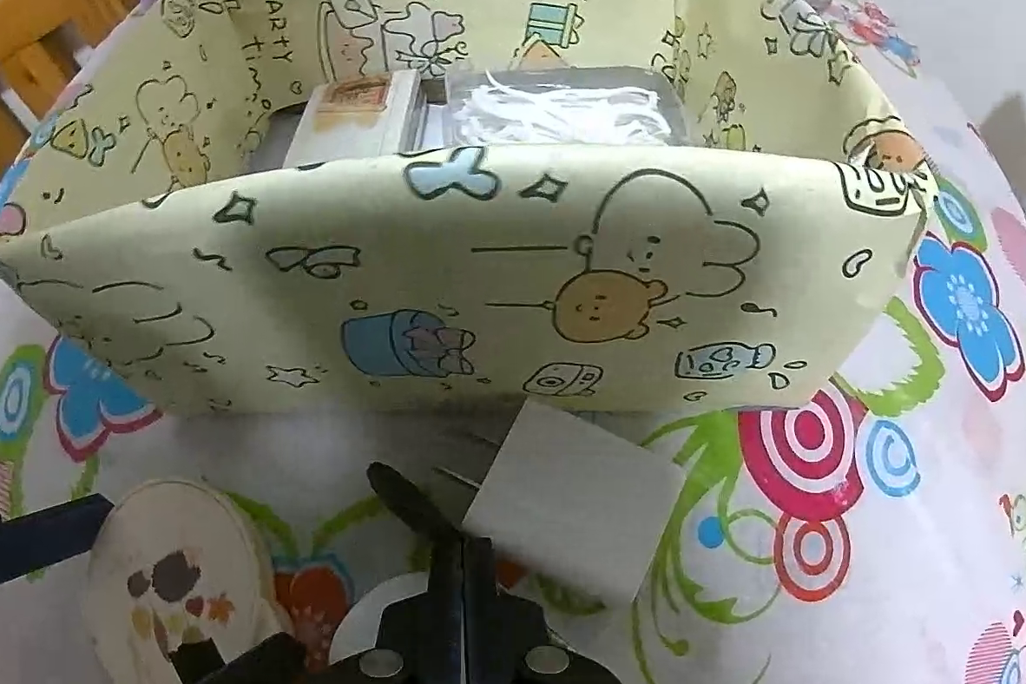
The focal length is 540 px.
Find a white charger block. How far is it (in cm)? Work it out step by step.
Pixel: (568, 509)
Edge pixels: (542, 574), (610, 432)
Size in the image = √((610 - 542)² + (574 - 432)²) = 157 px
Actual size ≈ 3.8 cm
Depth = focal length · actual size / size in the image = 540 · 3.8 / 157 = 13.1 cm
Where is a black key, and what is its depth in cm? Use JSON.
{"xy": [404, 495], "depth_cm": 14.7}
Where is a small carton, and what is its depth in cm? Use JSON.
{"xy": [357, 116], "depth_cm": 16.9}
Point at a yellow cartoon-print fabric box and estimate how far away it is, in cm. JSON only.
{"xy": [461, 286], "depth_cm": 8.8}
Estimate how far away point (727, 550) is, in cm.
13.7
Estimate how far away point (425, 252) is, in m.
0.080
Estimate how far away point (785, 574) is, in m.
0.132
